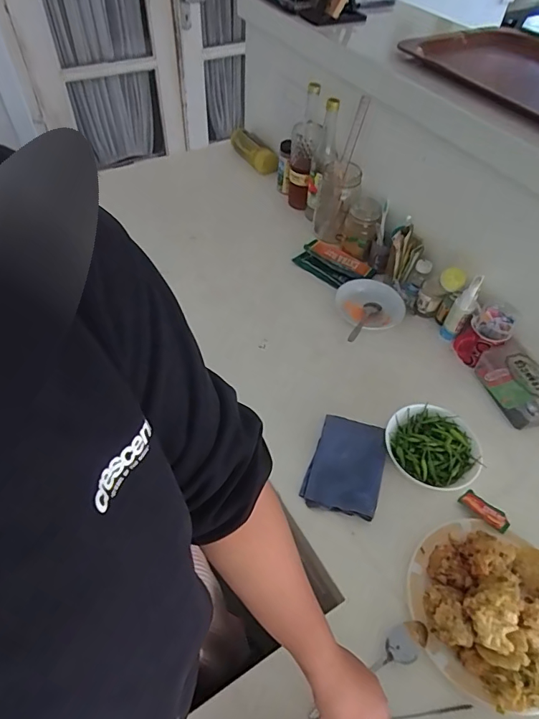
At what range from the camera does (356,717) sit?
0.442 metres

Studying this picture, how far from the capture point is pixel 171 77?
191.5cm

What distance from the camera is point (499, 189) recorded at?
0.746m

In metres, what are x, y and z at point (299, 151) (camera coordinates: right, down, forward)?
(0.072, -0.500, 1.087)

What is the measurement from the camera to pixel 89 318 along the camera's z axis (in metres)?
0.219

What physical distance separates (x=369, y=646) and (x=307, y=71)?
1.080 meters

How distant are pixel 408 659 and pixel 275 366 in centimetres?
50.0

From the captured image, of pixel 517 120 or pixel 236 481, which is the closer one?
pixel 236 481

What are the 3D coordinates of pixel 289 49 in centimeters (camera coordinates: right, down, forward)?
(4.5, -70.8, 103.3)

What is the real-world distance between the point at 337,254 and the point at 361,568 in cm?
68.6

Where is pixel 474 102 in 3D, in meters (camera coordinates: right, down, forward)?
(0.339, -0.425, 0.748)

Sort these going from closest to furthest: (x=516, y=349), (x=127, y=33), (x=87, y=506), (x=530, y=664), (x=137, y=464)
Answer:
(x=87, y=506) → (x=137, y=464) → (x=530, y=664) → (x=516, y=349) → (x=127, y=33)

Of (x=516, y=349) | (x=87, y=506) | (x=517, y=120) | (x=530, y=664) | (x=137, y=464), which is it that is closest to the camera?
(x=87, y=506)

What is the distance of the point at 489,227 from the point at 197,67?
1.636 m

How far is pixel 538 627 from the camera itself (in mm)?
559

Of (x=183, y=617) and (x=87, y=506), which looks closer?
(x=87, y=506)

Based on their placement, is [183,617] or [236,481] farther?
[236,481]

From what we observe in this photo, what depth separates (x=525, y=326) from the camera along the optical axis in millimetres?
817

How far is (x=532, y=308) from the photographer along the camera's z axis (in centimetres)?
79.2

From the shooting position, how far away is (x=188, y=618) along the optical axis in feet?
0.929

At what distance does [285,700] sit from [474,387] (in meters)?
0.606

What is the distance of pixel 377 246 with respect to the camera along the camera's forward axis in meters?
0.987

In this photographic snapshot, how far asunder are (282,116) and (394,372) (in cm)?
75.7
